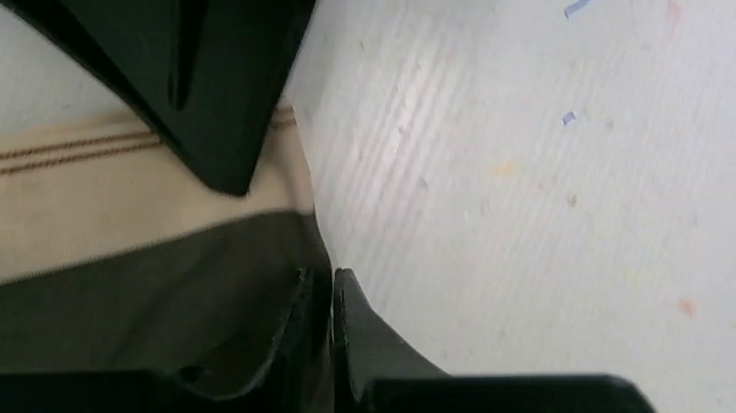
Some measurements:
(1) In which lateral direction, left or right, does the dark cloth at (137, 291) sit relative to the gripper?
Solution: Left.
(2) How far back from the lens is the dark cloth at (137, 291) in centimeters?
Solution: ~15.0 cm.
